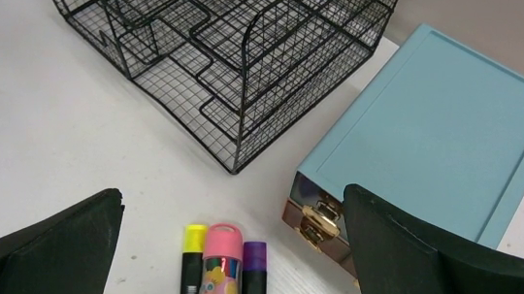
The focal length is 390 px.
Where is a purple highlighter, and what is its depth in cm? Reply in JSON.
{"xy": [253, 293], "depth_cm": 40.3}
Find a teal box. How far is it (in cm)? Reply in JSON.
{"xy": [447, 133], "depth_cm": 34.6}
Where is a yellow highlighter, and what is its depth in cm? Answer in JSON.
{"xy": [192, 282], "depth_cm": 41.1}
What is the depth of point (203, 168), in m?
0.490
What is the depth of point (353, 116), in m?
0.353
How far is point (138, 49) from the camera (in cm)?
58.2
